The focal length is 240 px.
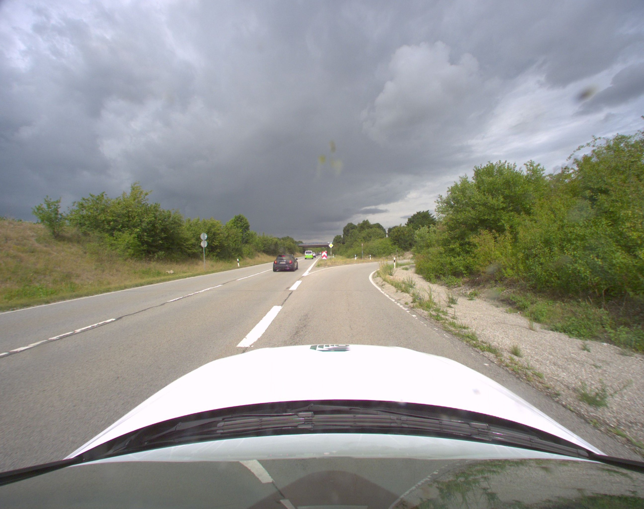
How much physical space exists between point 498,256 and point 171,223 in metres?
23.9

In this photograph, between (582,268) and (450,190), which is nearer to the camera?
(582,268)

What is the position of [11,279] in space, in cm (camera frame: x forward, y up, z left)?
(1028, -110, 1344)

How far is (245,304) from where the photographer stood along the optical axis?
7.14m

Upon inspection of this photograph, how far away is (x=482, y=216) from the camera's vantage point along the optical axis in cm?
1091

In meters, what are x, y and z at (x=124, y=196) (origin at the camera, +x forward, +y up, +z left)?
(20.70, 4.76, 17.32)

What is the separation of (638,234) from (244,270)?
21.1m

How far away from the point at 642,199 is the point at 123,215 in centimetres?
2825

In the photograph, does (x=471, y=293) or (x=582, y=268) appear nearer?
(x=582, y=268)

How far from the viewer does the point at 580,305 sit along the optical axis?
547 centimetres

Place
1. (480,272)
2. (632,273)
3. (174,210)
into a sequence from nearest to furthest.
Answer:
1. (632,273)
2. (480,272)
3. (174,210)

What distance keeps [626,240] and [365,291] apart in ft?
23.0

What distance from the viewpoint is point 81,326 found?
5.12 meters

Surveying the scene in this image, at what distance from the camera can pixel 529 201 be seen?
10.7 metres

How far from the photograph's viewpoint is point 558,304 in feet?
20.3

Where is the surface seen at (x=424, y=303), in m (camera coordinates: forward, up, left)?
(6.50, -1.35, -2.63)

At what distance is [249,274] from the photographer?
1785cm

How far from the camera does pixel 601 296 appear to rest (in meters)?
5.70

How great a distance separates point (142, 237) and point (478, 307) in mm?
22738

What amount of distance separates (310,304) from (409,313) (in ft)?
8.83

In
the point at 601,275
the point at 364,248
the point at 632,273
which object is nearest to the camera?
the point at 632,273

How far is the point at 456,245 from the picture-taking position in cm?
1182

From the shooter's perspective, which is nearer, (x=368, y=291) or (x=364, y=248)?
(x=368, y=291)
